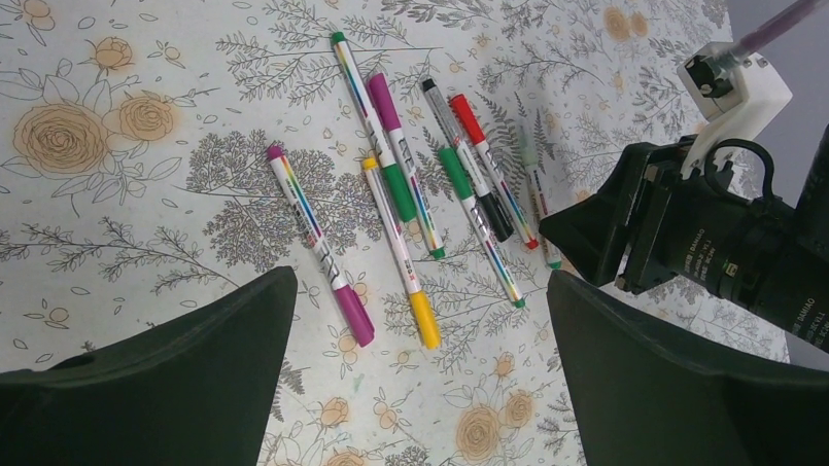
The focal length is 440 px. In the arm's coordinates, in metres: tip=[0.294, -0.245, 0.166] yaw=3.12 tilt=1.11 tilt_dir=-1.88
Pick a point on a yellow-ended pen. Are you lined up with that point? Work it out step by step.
Yellow-ended pen: pixel (420, 303)
Where the gripper would land if lowered straight down: (305, 286)
Gap right in the image ≈ 0.079 m
Gap up in the image ≈ -0.012 m
Image right, in the arm's axes = (cos(yaw), sin(yaw)) = (cos(3.12), sin(3.12)) = (-1.000, 0.022)
Image up, in the arm's axes = (-sin(yaw), cos(yaw)) = (-0.022, -1.000)
Move = gap right × image right + gap up × image up = 0.079 × (-1.000, 0.022) + (-0.012) × (-0.022, -1.000) = (-0.079, 0.014) m
Target = tip + move = (0.294, -0.245) + (-0.079, 0.014) = (0.215, -0.231) m
Length of the move = √((-0.079)² + 0.014²) = 0.080 m
Lined up (within 0.02 m)? 0.080 ≥ 0.02, so no
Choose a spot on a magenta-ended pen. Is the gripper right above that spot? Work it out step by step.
Magenta-ended pen: pixel (347, 298)
Where the gripper would land if lowered straight down: (305, 286)
Gap right in the image ≈ 0.025 m
Gap up in the image ≈ -0.008 m
Image right, in the arm's axes = (cos(yaw), sin(yaw)) = (cos(3.12), sin(3.12)) = (-1.000, 0.022)
Image up, in the arm's axes = (-sin(yaw), cos(yaw)) = (-0.022, -1.000)
Move = gap right × image right + gap up × image up = 0.025 × (-1.000, 0.022) + (-0.008) × (-0.022, -1.000) = (-0.025, 0.009) m
Target = tip + move = (0.294, -0.245) + (-0.025, 0.009) = (0.269, -0.236) m
Length of the move = √((-0.025)² + 0.009²) = 0.027 m
Lined up (within 0.02 m)? 0.027 ≥ 0.02, so no
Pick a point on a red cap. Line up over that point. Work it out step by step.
Red cap: pixel (459, 105)
Where the gripper would land if lowered straight down: (305, 286)
Gap right in the image ≈ 0.112 m
Gap up in the image ≈ 0.142 m
Image right, in the arm's axes = (cos(yaw), sin(yaw)) = (cos(3.12), sin(3.12)) = (-1.000, 0.022)
Image up, in the arm's axes = (-sin(yaw), cos(yaw)) = (-0.022, -1.000)
Move = gap right × image right + gap up × image up = 0.112 × (-1.000, 0.022) + 0.142 × (-0.022, -1.000) = (-0.115, -0.140) m
Target = tip + move = (0.294, -0.245) + (-0.115, -0.140) = (0.179, -0.385) m
Length of the move = √((-0.115)² + (-0.140)²) = 0.181 m
Lined up before the move (within 0.02 m)? 0.181 ≥ 0.02, so no
